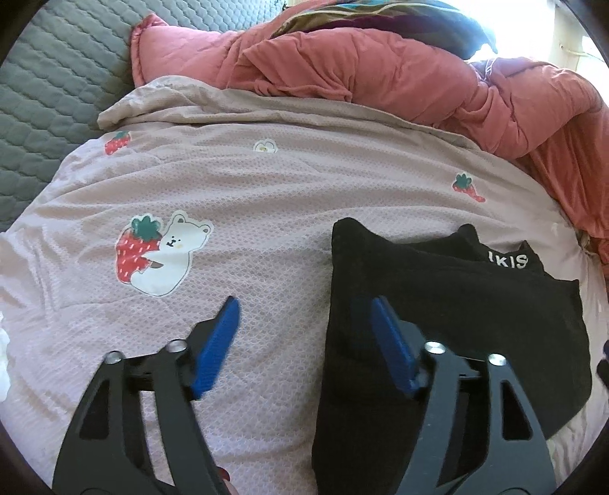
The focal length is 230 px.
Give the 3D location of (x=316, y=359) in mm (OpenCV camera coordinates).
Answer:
(8, 79, 146)

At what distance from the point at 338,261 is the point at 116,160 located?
33.2cm

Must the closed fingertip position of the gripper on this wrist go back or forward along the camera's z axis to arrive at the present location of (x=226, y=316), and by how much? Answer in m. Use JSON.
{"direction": "back", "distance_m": 0.035}

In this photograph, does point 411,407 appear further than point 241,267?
No

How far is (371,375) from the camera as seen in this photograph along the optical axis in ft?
0.385

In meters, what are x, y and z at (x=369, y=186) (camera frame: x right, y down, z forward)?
(0.072, -0.063, 0.248)

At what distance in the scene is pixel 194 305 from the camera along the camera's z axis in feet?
0.523

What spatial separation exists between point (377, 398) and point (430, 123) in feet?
1.435

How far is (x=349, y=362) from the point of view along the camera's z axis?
0.126 meters

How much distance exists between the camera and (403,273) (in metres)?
0.168

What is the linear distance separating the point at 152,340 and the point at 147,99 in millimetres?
413

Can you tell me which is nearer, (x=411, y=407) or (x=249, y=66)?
(x=411, y=407)

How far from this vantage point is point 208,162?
0.805 ft

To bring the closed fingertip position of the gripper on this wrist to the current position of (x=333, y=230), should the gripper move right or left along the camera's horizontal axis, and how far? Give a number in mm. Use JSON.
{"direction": "right", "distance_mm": 25}

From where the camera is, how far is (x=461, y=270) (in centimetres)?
17.8

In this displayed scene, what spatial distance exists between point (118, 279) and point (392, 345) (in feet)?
0.703

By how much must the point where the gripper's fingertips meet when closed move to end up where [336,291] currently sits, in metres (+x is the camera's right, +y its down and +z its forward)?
(0.023, -0.001, 0.031)

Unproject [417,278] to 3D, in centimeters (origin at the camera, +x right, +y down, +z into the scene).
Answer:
(8.8, 2.7, 16.5)

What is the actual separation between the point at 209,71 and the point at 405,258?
19.26 inches

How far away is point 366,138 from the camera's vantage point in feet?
1.093

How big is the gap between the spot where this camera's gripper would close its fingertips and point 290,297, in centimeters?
4.4

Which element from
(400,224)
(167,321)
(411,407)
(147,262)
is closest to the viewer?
(411,407)

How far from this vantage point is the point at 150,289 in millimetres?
161

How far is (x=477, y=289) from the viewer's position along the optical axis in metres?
0.165

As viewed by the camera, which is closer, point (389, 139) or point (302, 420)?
point (302, 420)

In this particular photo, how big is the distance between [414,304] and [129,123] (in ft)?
1.702

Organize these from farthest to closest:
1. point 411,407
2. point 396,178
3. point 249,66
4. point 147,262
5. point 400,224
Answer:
1. point 249,66
2. point 396,178
3. point 400,224
4. point 147,262
5. point 411,407
